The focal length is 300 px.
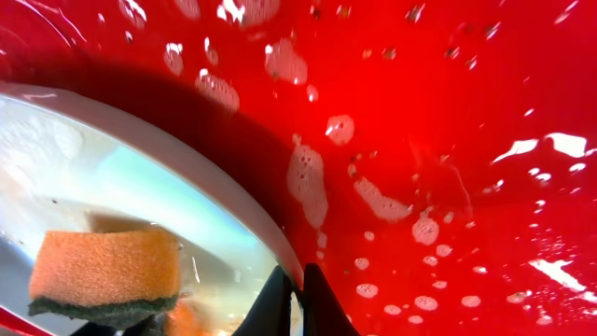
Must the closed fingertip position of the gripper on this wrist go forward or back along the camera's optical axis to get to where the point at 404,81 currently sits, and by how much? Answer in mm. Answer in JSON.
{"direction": "back", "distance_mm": 27}

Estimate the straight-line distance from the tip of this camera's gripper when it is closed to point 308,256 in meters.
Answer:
0.018

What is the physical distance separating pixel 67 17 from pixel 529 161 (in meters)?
0.121

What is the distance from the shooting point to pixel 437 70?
0.065 metres

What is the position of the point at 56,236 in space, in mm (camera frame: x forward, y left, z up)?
(110, 88, -26)

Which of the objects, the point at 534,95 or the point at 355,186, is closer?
the point at 534,95

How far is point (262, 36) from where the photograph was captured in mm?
69

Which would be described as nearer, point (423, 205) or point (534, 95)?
point (534, 95)

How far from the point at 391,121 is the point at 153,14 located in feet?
0.205

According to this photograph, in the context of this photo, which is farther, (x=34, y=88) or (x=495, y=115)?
(x=34, y=88)

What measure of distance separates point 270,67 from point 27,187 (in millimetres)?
112

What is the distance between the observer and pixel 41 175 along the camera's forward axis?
11.0 cm

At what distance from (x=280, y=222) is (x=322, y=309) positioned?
0.043 metres

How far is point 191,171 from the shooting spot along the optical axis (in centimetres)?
8.3

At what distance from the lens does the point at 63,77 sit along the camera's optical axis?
8.8cm

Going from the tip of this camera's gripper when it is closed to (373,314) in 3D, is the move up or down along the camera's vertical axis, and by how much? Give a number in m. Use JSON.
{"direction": "down", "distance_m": 0.027}

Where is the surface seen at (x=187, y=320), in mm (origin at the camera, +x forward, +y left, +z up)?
(150, 54, -77)

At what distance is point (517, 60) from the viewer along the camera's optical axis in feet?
0.199

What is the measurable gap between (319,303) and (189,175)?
0.047 metres

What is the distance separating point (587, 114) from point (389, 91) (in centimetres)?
4.1

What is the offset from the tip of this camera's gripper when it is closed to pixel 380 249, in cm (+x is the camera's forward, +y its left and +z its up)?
(0.7, -2.9, 0.7)

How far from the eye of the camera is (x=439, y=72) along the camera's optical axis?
0.065 metres

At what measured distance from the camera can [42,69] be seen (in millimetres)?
88

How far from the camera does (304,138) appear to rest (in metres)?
0.082

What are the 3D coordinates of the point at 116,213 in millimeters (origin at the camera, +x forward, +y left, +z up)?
(114, 68, -18)
